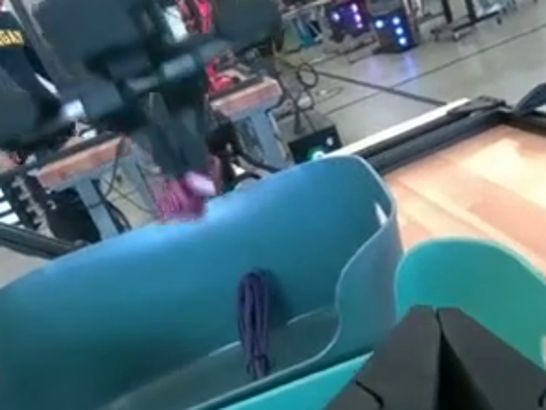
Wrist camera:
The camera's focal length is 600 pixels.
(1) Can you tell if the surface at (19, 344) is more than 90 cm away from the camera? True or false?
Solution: false
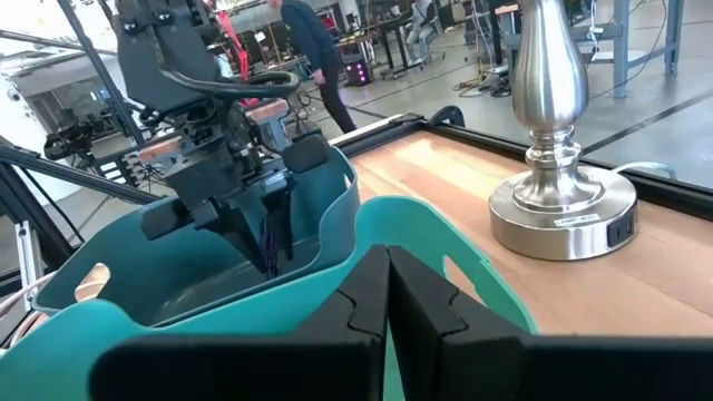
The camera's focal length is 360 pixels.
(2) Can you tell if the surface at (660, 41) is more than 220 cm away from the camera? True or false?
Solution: true
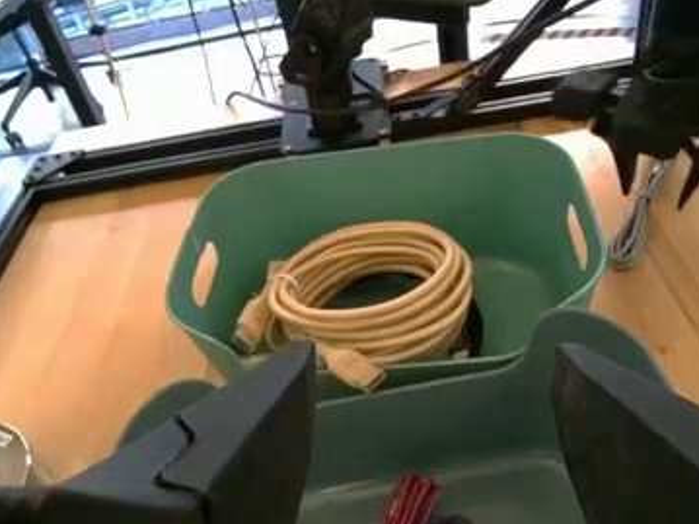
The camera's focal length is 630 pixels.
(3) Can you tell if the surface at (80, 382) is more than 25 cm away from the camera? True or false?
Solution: true
